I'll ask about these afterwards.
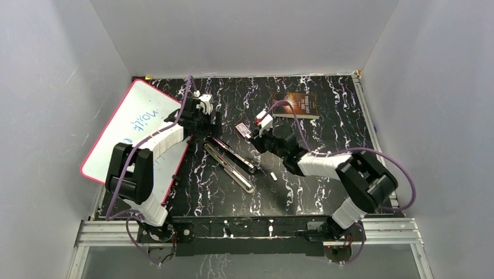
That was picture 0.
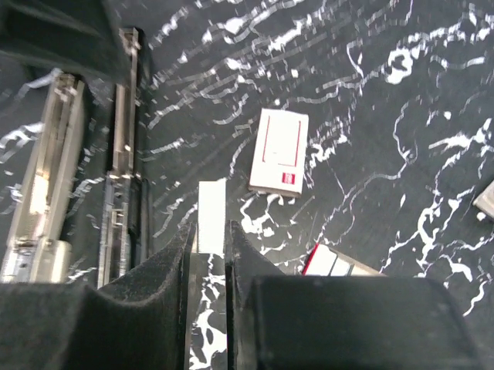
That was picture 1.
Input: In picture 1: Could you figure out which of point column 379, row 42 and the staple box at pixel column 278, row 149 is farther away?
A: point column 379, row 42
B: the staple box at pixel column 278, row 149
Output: A
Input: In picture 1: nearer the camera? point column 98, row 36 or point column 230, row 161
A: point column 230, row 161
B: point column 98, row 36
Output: B
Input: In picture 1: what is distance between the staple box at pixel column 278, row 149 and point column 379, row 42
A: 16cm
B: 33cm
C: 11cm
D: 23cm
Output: A
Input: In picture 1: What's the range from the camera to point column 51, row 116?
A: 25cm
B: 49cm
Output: A
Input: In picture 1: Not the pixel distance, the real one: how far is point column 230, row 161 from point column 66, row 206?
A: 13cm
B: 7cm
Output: A
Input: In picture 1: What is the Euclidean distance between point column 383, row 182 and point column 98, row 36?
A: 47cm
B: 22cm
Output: B
